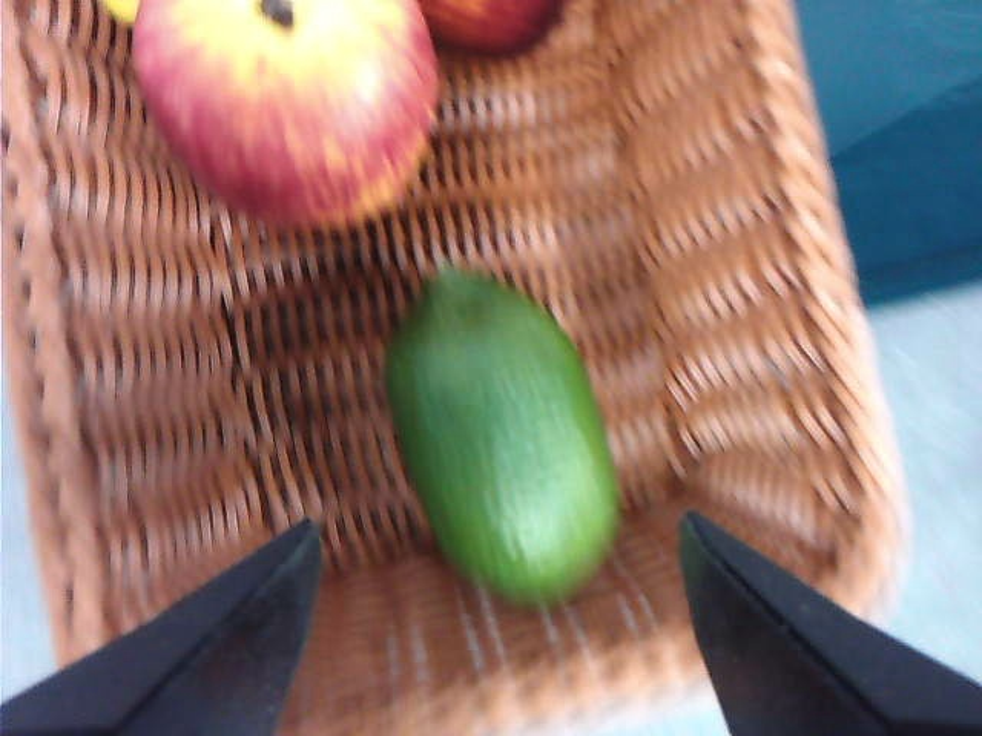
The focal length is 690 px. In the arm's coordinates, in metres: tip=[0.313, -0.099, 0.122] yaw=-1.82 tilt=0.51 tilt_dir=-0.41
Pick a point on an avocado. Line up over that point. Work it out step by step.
Avocado: pixel (500, 436)
Spot straight below the gripper: (491, 520)
Gap right in the picture ≈ 0.002 m
Gap up in the picture ≈ 0.020 m
Picture right, in the arm's axes = (cos(yaw), sin(yaw)) = (cos(-1.82), sin(-1.82)) = (-0.247, -0.969)
Picture up, in the arm's axes = (-sin(yaw), cos(yaw)) = (0.969, -0.247)
Move = gap right × picture right + gap up × picture up = 0.002 × (-0.247, -0.969) + 0.020 × (0.969, -0.247) = (0.019, -0.007) m
Goal = tip + move = (0.313, -0.099) + (0.019, -0.007) = (0.332, -0.106) m
Distance to move = √(0.019² + (-0.007)²) = 0.02025 m
Lined up already (within 0.02 m)? 0.02025 ≥ 0.02, so no
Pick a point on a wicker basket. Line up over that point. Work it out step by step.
Wicker basket: pixel (723, 308)
Spot straight below the gripper: (491, 520)
Gap right in the picture ≈ 0.067 m
Gap up in the picture ≈ 0.057 m
Picture right, in the arm's axes = (cos(yaw), sin(yaw)) = (cos(-1.82), sin(-1.82)) = (-0.247, -0.969)
Picture up, in the arm's axes = (-sin(yaw), cos(yaw)) = (0.969, -0.247)
Move = gap right × picture right + gap up × picture up = 0.067 × (-0.247, -0.969) + 0.057 × (0.969, -0.247) = (0.039, -0.079) m
Goal = tip + move = (0.313, -0.099) + (0.039, -0.079) = (0.352, -0.178) m
Distance to move = √(0.039² + (-0.079)²) = 0.088 m
Lined up already (within 0.02 m)? 0.088 ≥ 0.02, so no
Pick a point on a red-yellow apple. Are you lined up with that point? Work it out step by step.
Red-yellow apple: pixel (284, 101)
Spot straight below the gripper: (491, 520)
Gap right in the picture ≈ -0.046 m
Gap up in the picture ≈ 0.091 m
Picture right, in the arm's axes = (cos(yaw), sin(yaw)) = (cos(-1.82), sin(-1.82)) = (-0.247, -0.969)
Picture up, in the arm's axes = (-sin(yaw), cos(yaw)) = (0.969, -0.247)
Move = gap right × picture right + gap up × picture up = -0.046 × (-0.247, -0.969) + 0.091 × (0.969, -0.247) = (0.100, 0.022) m
Goal = tip + move = (0.313, -0.099) + (0.100, 0.022) = (0.413, -0.077) m
Distance to move = √(0.100² + 0.022²) = 0.102 m
Lined up (within 0.02 m)? 0.102 ≥ 0.02, so no
